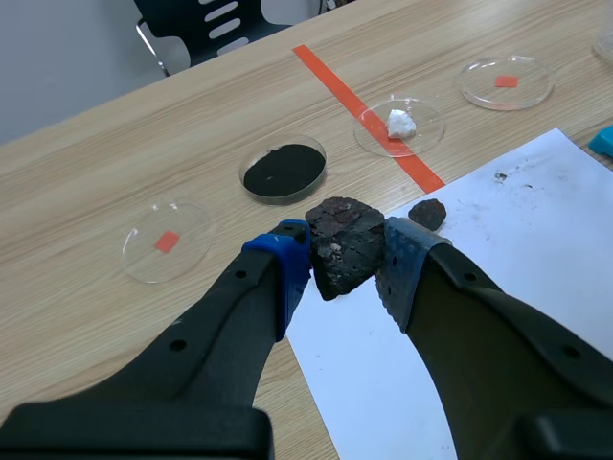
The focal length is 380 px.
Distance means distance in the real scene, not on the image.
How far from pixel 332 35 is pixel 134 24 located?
71.6 cm

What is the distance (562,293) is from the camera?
10.20 inches

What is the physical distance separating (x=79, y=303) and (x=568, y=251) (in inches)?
15.90

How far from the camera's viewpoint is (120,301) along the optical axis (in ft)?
1.065

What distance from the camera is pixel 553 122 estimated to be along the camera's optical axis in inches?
14.03

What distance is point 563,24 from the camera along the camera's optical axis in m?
0.446

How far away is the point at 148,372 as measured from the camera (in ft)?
0.233

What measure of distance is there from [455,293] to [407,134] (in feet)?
1.001

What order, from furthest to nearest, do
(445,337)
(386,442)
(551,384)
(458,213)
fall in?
(458,213) > (386,442) > (445,337) > (551,384)

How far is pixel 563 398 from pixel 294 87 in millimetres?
463

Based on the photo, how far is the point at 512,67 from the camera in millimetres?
414

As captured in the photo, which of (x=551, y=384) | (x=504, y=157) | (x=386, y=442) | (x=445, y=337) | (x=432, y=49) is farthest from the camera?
(x=432, y=49)

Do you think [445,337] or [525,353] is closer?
[525,353]

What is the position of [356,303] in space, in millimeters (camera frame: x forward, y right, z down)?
(284, 35, 50)

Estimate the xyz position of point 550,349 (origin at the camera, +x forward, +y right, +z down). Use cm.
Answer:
(7.3, 4.7, 2.2)

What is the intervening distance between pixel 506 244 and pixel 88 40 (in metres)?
1.091

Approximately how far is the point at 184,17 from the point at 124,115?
678 millimetres

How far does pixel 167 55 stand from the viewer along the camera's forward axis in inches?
42.42

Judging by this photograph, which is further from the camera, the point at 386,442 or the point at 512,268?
the point at 512,268

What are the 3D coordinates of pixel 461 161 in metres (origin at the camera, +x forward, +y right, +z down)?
(0.348, 0.140, -0.070)

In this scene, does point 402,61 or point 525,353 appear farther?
point 402,61

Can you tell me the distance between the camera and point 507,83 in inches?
15.71

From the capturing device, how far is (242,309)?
0.094m
